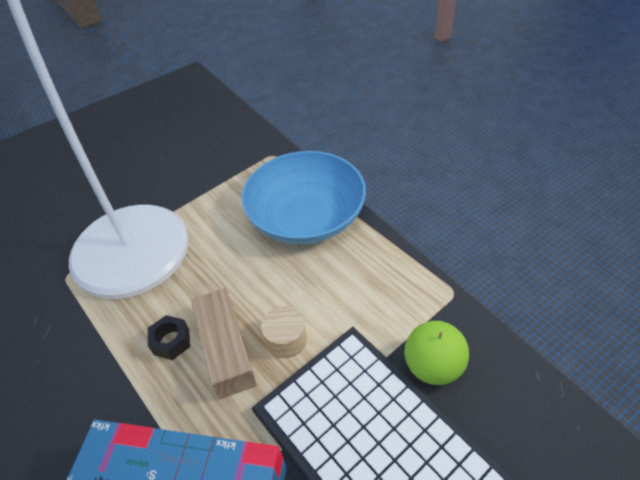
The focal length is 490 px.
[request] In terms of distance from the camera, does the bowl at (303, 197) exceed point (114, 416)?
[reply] yes
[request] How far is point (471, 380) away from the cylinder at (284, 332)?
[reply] 7.4 in
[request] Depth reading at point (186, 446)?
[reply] 15.8 in
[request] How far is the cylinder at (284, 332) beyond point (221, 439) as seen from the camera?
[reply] 3.6 in
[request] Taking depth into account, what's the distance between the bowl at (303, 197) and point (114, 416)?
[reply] 13.2 in
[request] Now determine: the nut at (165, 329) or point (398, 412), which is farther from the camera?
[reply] the nut at (165, 329)
